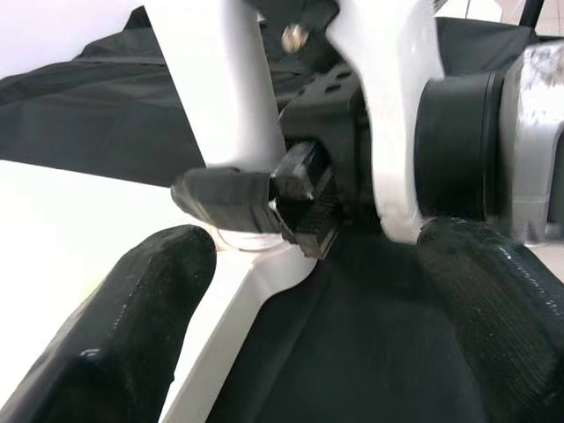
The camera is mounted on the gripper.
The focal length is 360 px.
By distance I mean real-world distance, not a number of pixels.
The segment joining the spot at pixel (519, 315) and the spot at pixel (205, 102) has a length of 128 millimetres.
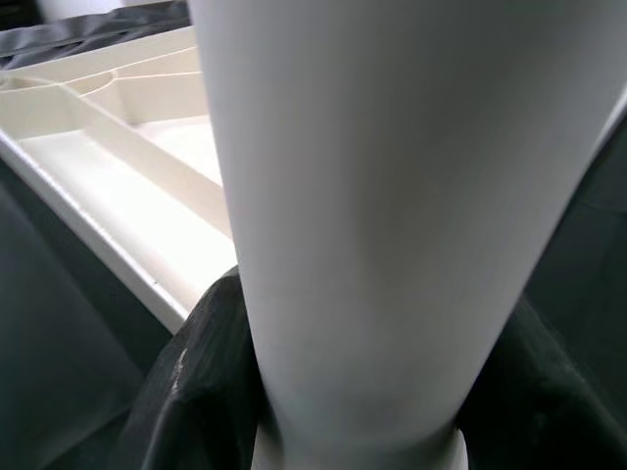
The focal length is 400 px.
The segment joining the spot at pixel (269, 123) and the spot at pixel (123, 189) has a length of 194 millimetres.
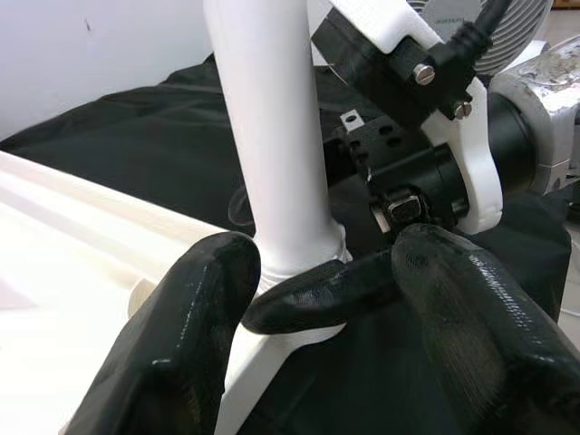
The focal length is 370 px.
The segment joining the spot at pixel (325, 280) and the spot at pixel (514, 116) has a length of 100 millimetres.
